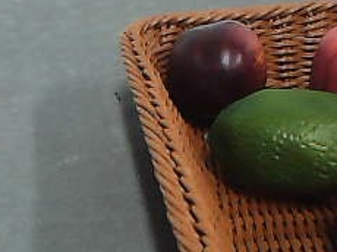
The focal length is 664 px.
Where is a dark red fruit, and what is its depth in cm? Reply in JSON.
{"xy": [216, 66], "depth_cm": 38.6}
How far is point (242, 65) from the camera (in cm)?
38.7
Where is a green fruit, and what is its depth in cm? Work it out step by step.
Position in the image: (296, 138)
Endpoints: (295, 88), (295, 197)
Span in pixels = 197 - 88 = 109 px
Real span ≈ 5.5 cm
Distance from the camera = focal length * real span / span in pixels = 664 * 5.5 / 109 = 33.5 cm
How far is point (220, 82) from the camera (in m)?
0.387
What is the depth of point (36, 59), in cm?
55.1
